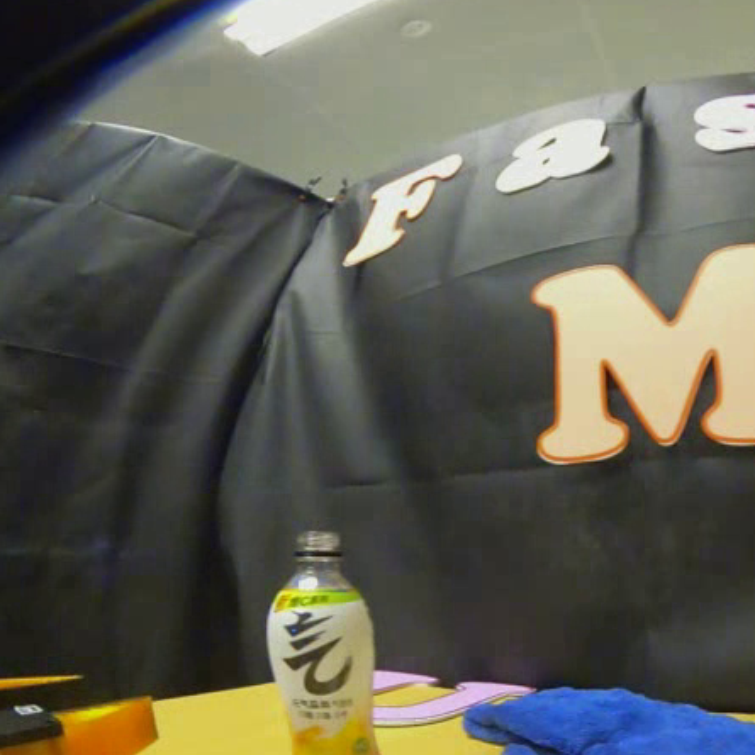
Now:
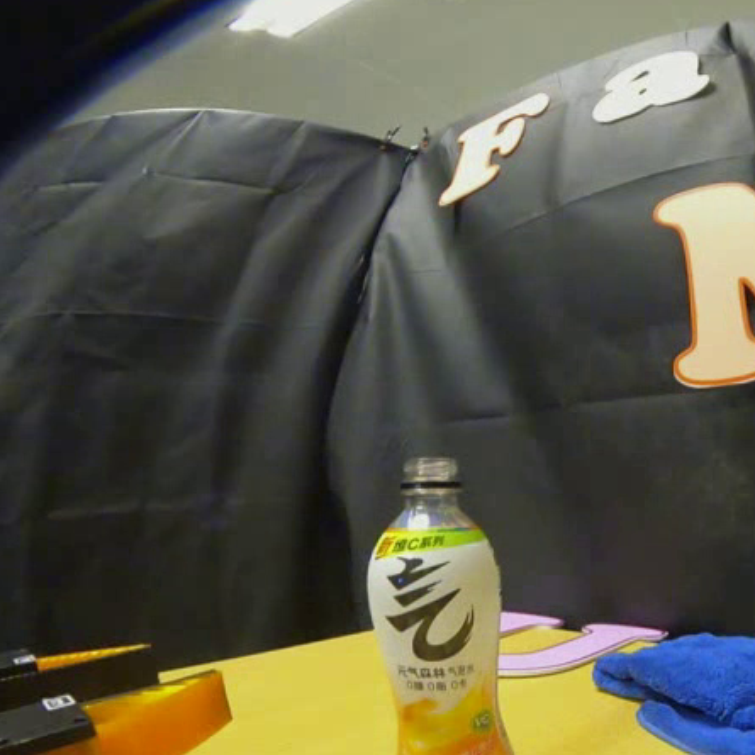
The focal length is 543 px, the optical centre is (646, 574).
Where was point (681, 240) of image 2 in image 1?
[553, 321]
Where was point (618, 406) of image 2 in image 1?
[488, 479]
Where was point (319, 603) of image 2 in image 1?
[209, 657]
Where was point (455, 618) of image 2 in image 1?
[337, 661]
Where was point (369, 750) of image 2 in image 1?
out of view
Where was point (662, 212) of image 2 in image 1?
[540, 294]
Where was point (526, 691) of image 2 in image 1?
[403, 737]
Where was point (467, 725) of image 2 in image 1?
[349, 748]
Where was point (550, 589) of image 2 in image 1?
[425, 651]
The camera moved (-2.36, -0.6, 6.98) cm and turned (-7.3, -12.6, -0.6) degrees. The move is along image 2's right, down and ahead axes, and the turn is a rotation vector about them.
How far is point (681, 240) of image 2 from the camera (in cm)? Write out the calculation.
In image 1: (553, 321)
Lens distortion: too large to triangulate
Estimated depth ≈ 58.5 cm
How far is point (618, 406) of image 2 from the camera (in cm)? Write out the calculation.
In image 1: (488, 479)
Lens distortion: too large to triangulate
Estimated depth ≈ 71.2 cm
